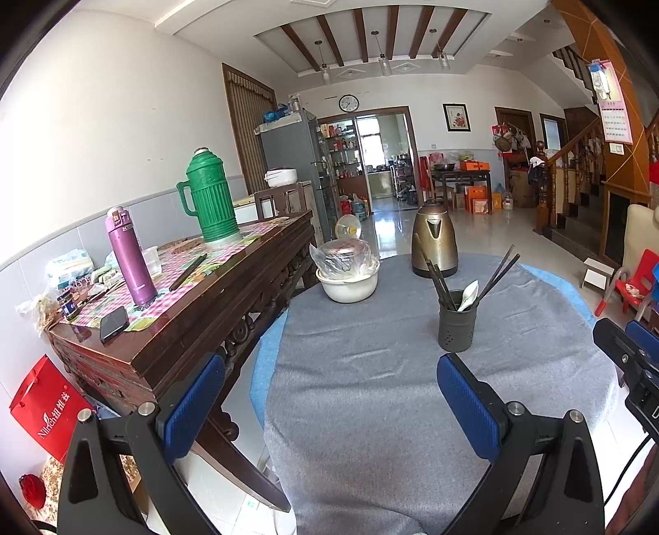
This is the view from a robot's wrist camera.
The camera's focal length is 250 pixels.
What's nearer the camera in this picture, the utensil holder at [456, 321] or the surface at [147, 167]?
The utensil holder at [456, 321].
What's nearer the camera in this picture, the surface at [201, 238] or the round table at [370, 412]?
The round table at [370, 412].
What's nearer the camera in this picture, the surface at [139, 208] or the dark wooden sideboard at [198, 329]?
The dark wooden sideboard at [198, 329].
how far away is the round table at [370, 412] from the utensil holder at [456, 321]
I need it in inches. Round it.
~8in.
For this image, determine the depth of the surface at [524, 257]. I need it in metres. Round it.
~1.91m.
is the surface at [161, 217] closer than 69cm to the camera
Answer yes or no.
No.
